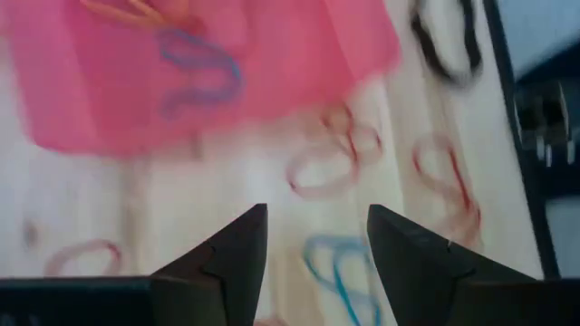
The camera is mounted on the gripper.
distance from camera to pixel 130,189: 23 centimetres
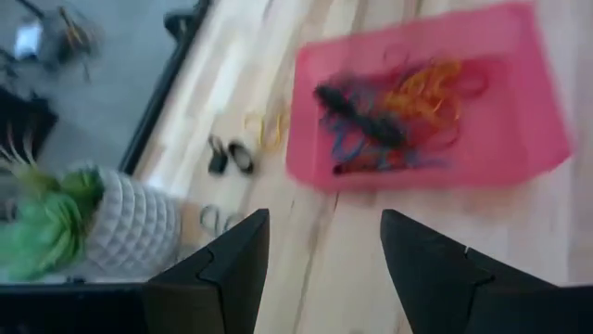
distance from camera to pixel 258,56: 51 centimetres
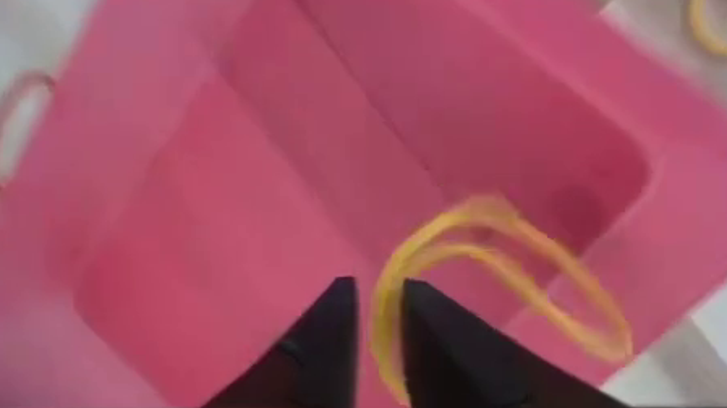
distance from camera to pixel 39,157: 26 centimetres
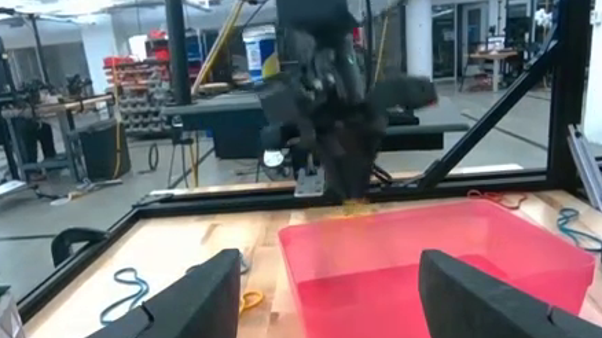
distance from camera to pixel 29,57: 333 centimetres
